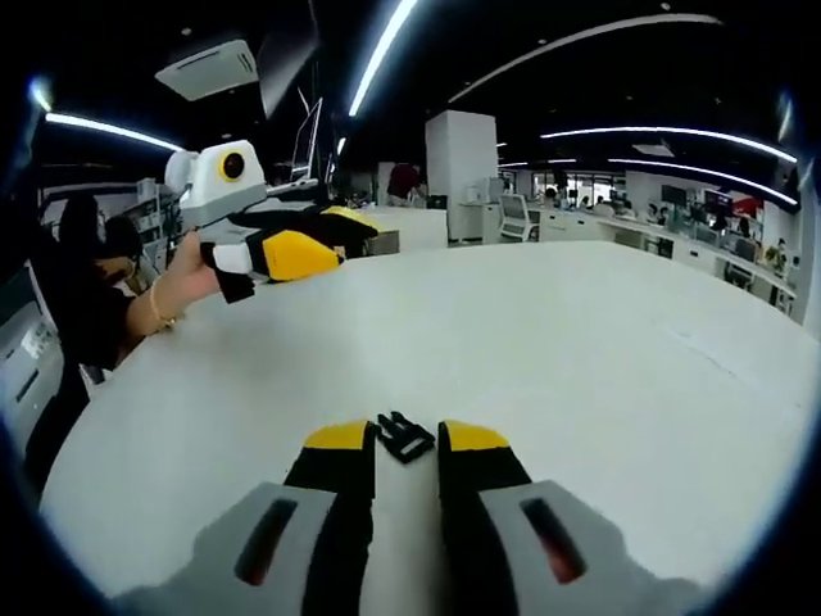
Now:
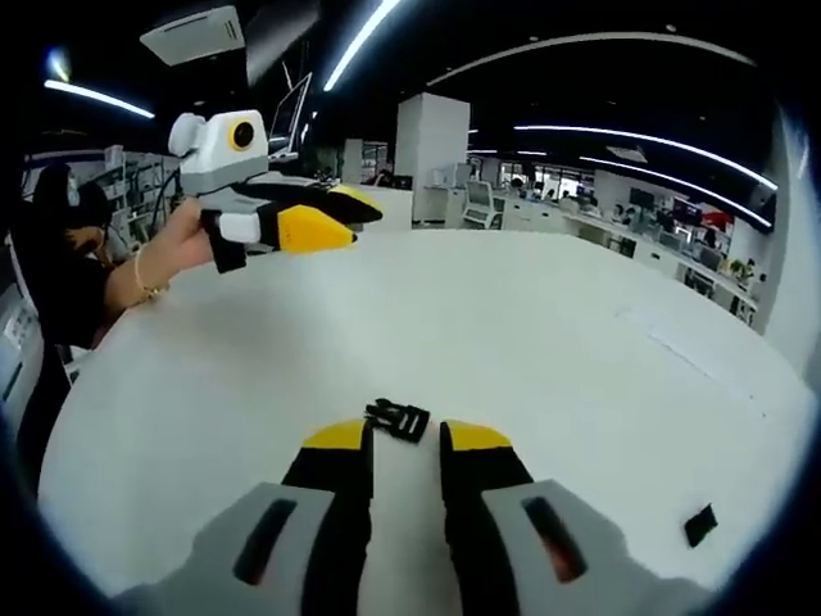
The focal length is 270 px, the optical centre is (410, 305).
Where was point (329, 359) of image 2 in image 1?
[321, 386]
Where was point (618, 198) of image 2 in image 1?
[651, 197]
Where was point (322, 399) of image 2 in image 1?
[304, 428]
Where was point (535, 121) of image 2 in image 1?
[560, 127]
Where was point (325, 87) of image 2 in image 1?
[350, 113]
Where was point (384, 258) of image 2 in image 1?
[402, 279]
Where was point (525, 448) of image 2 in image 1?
hidden
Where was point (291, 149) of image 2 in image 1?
[310, 176]
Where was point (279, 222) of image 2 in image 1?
[265, 250]
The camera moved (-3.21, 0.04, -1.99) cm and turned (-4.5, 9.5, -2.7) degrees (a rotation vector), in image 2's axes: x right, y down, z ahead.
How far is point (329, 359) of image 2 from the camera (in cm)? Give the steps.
Match in image 1: (321, 386)
Lens distortion: small
Corrected for the turn = (321, 386) rotated by (4.5, -9.5, 2.7) degrees = (267, 363)
Parallax in x = 267 − 329 = -62 px
Pixels from centre = 267 − 410 = -143 px
Depth = (focal length × move right − pixels from centre × move ahead) ÷ parallax = (270 × (-3.21) − (-143) × (-1.99)) ÷ (-62) = (-866.7 − 284.57) ÷ (-62) = -1151.27 ÷ (-62) = 18.6 cm
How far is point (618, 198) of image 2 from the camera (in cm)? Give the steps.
Match in image 1: (651, 197)
Lens distortion: too large to triangulate
Depth by eye ≈ 359.7 cm
